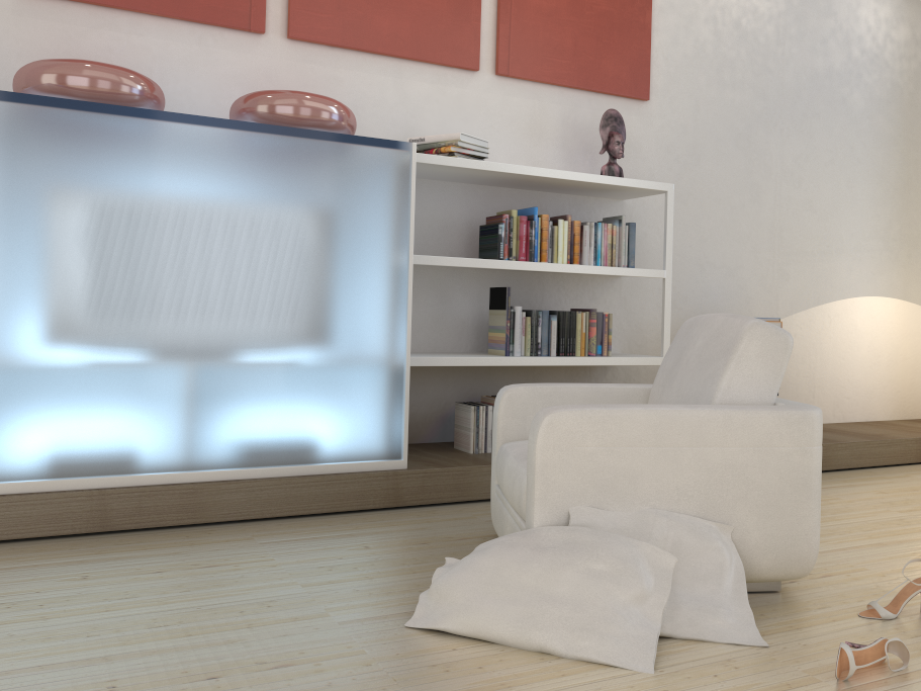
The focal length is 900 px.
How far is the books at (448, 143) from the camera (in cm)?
441.0
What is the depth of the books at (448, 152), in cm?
439.6
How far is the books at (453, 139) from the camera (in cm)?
441.0
